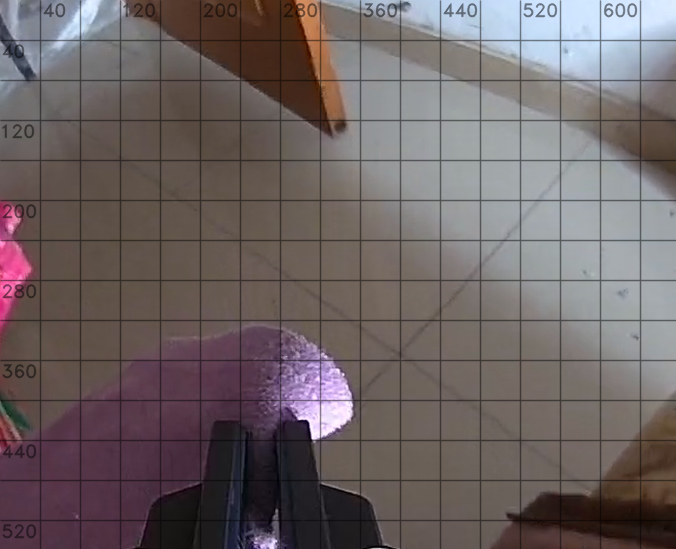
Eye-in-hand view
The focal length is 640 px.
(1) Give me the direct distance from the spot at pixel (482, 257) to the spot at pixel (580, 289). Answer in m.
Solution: 0.175 meters.
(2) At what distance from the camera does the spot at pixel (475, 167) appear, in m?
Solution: 1.180 meters.
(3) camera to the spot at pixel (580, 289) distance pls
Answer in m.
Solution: 0.981 meters.
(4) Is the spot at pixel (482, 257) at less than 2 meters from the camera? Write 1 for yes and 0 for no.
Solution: 1
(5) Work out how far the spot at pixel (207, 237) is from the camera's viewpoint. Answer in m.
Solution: 1.204 meters.
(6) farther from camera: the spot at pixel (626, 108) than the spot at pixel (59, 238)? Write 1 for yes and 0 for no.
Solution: 0
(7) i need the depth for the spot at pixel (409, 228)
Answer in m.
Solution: 1.121 meters.
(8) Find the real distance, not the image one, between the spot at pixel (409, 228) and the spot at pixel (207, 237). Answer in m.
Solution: 0.384 meters.
